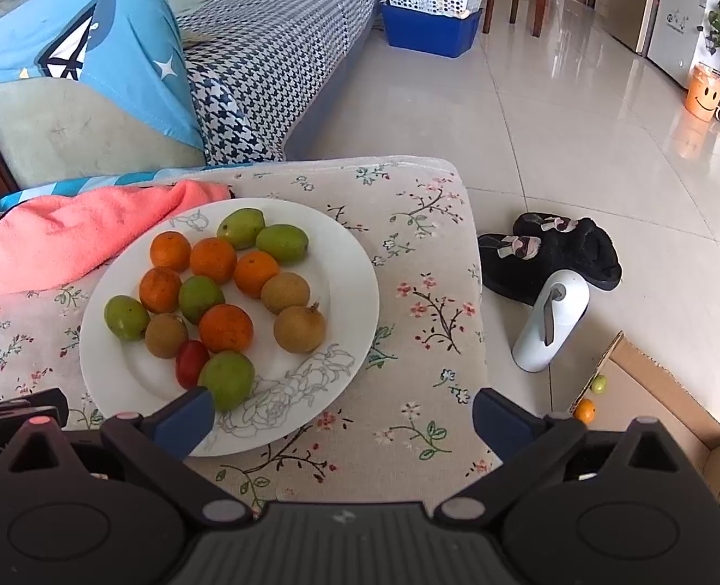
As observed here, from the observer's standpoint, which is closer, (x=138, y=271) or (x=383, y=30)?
(x=138, y=271)

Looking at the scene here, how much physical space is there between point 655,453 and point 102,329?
29.3 cm

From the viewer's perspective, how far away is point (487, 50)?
1.52 m

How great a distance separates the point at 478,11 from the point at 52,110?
1.63 meters

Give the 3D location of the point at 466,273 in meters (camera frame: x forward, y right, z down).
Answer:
(0.286, 0.077, -0.014)

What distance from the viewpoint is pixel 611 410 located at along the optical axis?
51.7 centimetres

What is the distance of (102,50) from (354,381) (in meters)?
0.38

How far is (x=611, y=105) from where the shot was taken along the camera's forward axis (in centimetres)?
125.3

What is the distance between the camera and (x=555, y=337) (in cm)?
49.6

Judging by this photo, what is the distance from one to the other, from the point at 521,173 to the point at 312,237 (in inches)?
31.26

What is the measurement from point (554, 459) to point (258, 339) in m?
0.20

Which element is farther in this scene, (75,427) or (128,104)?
(128,104)

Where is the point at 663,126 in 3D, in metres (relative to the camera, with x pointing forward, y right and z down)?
(1.204, 1.238, -0.673)

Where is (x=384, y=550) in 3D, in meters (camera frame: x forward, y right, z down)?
(0.047, 0.004, 0.035)

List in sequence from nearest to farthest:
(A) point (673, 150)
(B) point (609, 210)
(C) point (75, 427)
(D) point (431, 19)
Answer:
(C) point (75, 427)
(B) point (609, 210)
(A) point (673, 150)
(D) point (431, 19)

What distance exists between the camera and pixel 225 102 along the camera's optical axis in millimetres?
436

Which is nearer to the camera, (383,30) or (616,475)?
(616,475)

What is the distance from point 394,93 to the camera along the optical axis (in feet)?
3.88

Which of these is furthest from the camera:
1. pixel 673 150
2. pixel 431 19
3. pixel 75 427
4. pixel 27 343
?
pixel 431 19

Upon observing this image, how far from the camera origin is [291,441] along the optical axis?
20.5 cm

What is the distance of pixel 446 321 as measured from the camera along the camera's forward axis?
25.5 centimetres

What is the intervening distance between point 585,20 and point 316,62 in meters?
3.05

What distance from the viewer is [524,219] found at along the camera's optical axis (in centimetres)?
72.6
